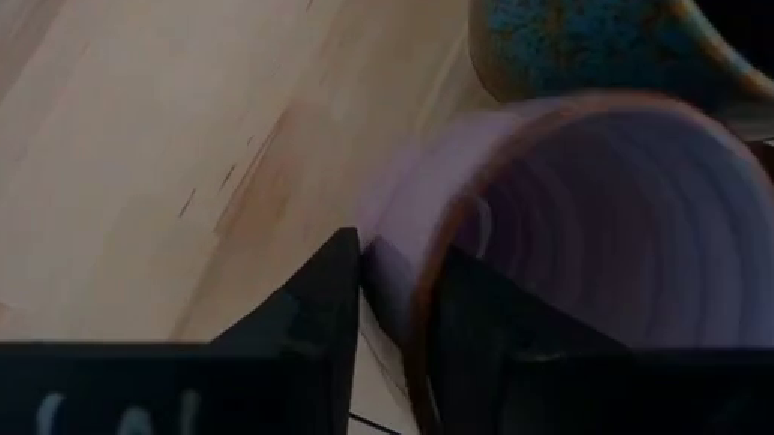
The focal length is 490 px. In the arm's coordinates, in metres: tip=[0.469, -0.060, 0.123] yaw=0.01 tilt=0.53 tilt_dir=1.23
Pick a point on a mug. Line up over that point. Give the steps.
Mug: at (599, 189)
Where the gripper would land: (392, 254)
Error right in the picture: about 0.057 m
Error up in the picture: about 0.016 m
Picture right, in the arm's axes = (cos(yaw), sin(yaw)) = (cos(0.01), sin(0.01)) = (1.000, 0.010)
Picture up, in the arm's axes = (-sin(yaw), cos(yaw)) = (-0.010, 1.000)
Move = error right * picture right + error up * picture up = 0.057 * (1.000, 0.010) + 0.016 * (-0.010, 1.000) = (0.057, 0.017) m
Target = tip + move = (0.469, -0.060) + (0.057, 0.017) = (0.526, -0.043) m
Distance to move = sqrt(0.057^2 + 0.017^2) = 0.059 m
Lined up to begin with (within 0.02 m)? 0.059 >= 0.02, so no
